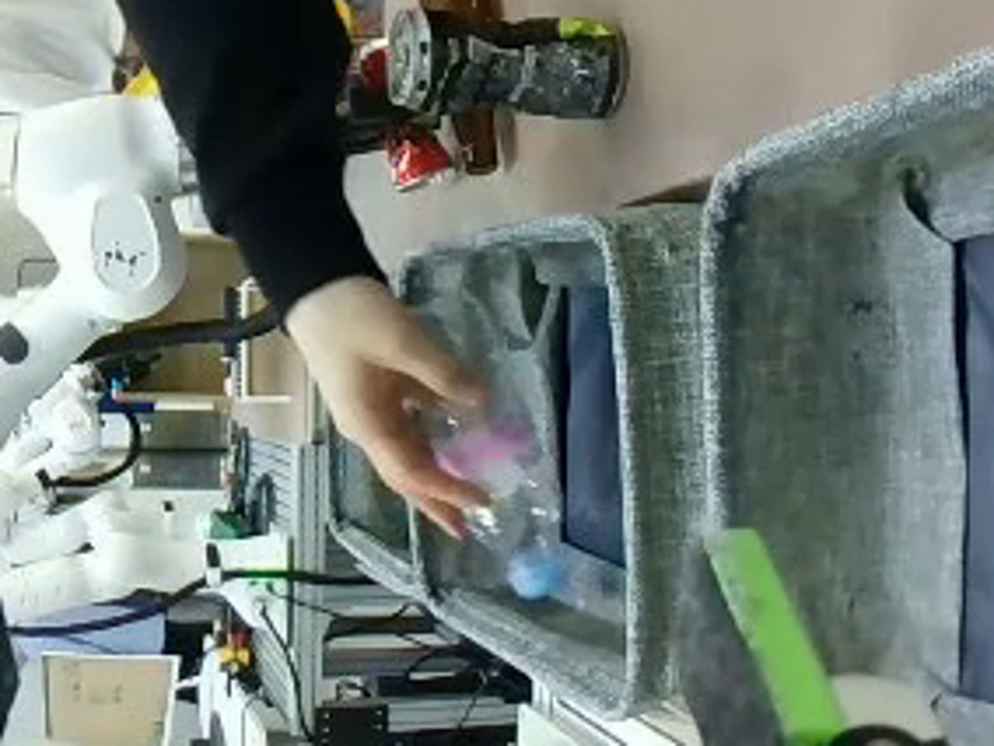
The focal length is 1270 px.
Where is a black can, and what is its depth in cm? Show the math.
Location: (561, 64)
Opposite edges: (389, 60), (623, 66)
Apparent span = √((623 − 389)² + (66 − 60)²) = 234 px
Actual span ≈ 13.4 cm
Depth = focal length × actual span / apparent span = 1270 × 13.4 / 234 = 72.7 cm
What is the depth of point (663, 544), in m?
0.49
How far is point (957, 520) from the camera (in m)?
0.40
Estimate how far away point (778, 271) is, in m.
0.43
